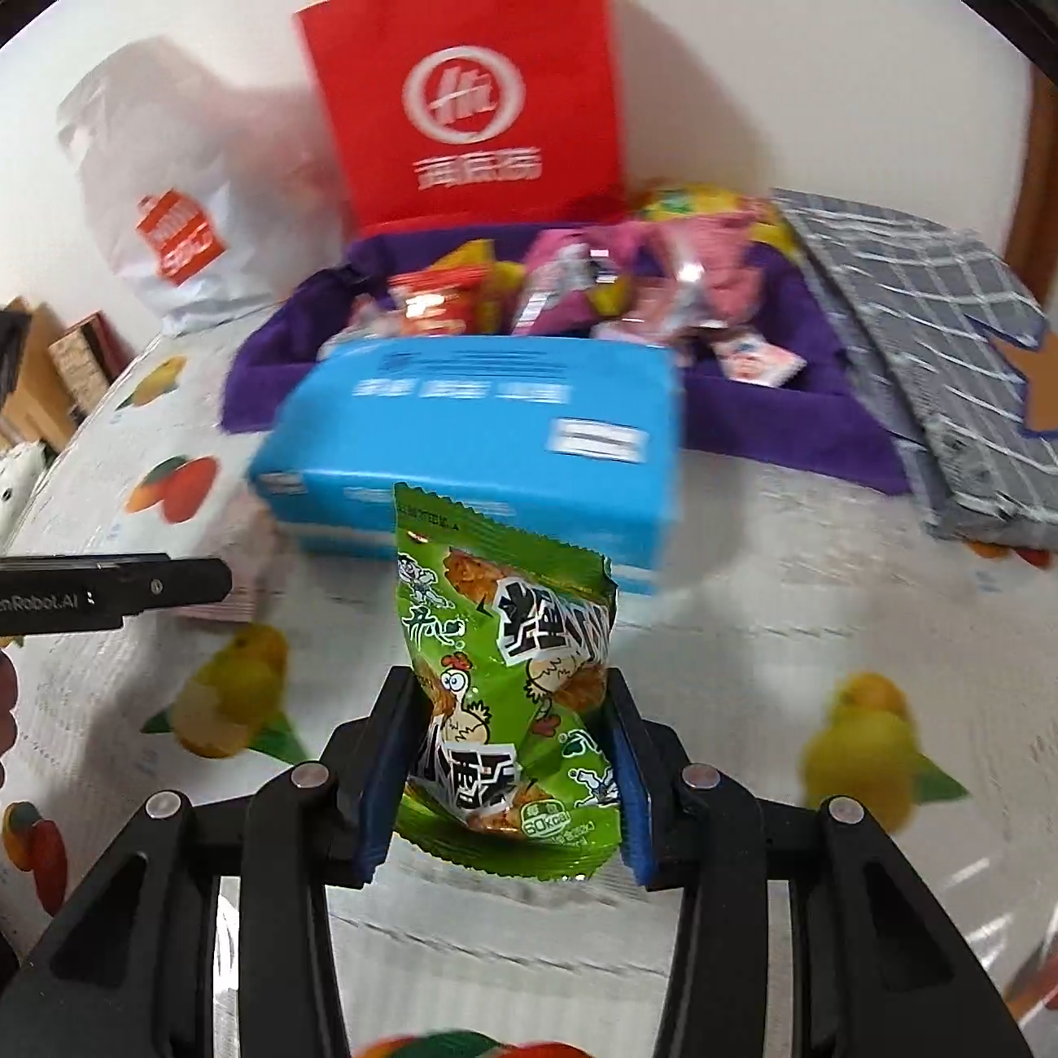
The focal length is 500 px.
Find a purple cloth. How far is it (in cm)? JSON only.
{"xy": [809, 424], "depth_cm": 18.7}
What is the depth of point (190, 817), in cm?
6.3
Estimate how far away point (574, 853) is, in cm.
9.2
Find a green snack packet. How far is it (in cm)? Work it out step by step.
Position in the image: (505, 615)
Endpoints: (420, 682), (605, 681)
Apparent size = √((605 - 420)² + (682 - 681)²) = 185 px
Actual size ≈ 3.7 cm
Depth = focal length · actual size / apparent size = 500 · 3.7 / 185 = 10.0 cm
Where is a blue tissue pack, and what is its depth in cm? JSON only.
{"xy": [556, 439], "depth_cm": 15.2}
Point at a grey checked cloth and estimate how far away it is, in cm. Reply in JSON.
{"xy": [894, 317], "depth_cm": 19.4}
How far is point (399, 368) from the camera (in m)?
0.18
